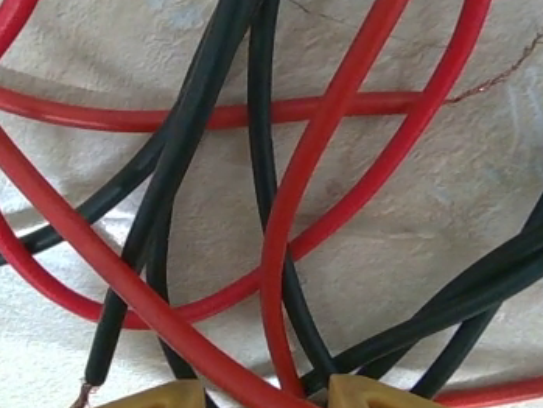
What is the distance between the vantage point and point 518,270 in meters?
0.084

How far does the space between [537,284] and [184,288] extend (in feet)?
0.183

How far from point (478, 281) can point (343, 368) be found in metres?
0.026

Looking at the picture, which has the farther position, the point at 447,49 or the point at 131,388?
the point at 131,388

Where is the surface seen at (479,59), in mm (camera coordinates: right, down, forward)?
(28, -20, 83)

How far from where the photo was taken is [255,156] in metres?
0.087

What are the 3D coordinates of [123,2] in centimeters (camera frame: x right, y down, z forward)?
(-2.0, -2.8, 8.3)

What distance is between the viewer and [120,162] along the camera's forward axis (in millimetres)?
92

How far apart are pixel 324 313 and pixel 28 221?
49 millimetres

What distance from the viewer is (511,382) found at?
0.339 ft

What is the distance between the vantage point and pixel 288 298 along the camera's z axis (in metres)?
0.094

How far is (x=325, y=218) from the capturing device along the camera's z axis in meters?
0.090

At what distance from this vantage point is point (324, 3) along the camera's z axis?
81mm

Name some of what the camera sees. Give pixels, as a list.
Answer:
- cables (315,106)

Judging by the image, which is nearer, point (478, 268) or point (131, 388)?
point (478, 268)

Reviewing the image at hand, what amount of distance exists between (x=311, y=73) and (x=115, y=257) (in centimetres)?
3.6

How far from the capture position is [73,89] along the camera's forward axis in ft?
0.289
